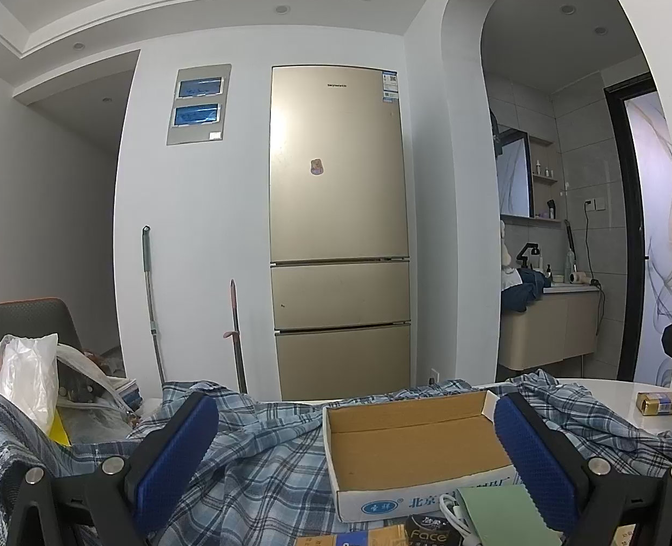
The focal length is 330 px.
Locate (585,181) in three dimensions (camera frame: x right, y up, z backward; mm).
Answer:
(1684, 670, -1739)

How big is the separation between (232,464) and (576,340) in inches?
73.84

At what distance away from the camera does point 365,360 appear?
1235 mm

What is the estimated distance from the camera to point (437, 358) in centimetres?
157.7

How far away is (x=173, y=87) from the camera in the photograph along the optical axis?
155.0 centimetres

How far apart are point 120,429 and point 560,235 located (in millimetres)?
2495

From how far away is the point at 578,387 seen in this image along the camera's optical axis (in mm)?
385

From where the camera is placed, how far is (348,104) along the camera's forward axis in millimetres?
1198

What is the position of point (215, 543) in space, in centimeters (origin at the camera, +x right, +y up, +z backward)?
(-10.8, -22.5, -19.8)

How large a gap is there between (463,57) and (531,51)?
2.234ft

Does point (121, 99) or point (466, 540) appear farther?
point (121, 99)

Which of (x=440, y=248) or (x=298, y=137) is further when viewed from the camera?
(x=440, y=248)

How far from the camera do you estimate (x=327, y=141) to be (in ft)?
3.90

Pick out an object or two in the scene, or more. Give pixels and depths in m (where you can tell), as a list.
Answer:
- blue plaid shirt (260, 479): 0.301 m
- empty open cardboard box (411, 441): 0.369 m
- white plastic bag (31, 375)
- black box (430, 541): 0.179 m
- white cable (458, 514)
- green pouch (503, 516): 0.183 m

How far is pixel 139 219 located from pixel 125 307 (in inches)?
18.78

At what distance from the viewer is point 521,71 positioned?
1.74 metres

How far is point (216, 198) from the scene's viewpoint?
1.62 meters

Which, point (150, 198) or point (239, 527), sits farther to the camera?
point (150, 198)
